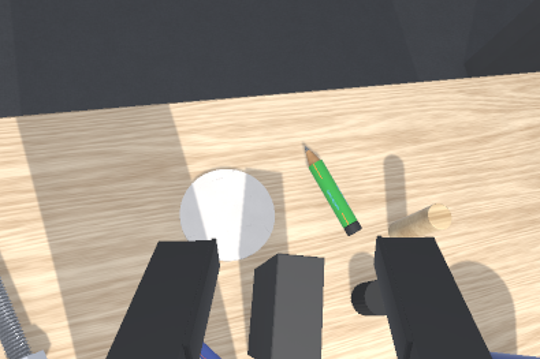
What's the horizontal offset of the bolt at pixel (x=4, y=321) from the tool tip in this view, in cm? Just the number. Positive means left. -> 20.8
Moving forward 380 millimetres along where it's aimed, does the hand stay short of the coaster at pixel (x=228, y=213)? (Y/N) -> N
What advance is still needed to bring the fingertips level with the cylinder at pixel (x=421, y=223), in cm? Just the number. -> 20.5
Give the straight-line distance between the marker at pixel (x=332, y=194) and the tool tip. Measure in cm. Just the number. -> 28.6
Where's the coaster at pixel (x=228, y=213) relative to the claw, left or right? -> left
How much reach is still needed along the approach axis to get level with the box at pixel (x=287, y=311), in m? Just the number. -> 0.104
